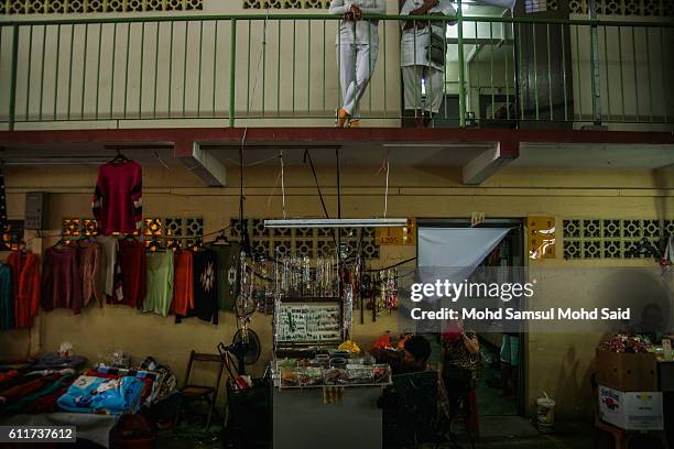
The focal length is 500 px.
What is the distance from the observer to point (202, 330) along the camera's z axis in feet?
23.5

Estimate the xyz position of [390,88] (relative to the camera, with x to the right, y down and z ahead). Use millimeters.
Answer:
(788, -2006, 7438)

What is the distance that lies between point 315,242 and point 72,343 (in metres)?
3.78

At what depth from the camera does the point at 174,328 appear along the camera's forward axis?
7.19m

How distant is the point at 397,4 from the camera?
744 cm

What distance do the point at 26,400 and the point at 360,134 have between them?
4778mm

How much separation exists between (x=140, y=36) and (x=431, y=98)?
4.37 meters

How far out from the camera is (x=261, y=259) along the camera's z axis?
6.82 m

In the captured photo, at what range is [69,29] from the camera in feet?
24.9

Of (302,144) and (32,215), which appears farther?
(32,215)

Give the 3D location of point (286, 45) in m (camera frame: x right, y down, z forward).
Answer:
(-0.74, -2.64, 7.43)

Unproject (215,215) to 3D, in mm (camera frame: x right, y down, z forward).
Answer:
(-1761, -135, 7297)

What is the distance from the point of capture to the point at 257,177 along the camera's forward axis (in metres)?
7.27

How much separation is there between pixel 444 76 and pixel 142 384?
5.25m

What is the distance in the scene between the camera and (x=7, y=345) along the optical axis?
7258 mm

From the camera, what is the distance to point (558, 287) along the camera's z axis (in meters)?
7.36

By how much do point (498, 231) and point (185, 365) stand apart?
4965 mm

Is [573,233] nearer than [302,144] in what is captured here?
No

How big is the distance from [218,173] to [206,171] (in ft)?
1.48

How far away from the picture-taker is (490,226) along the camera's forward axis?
7.59 metres
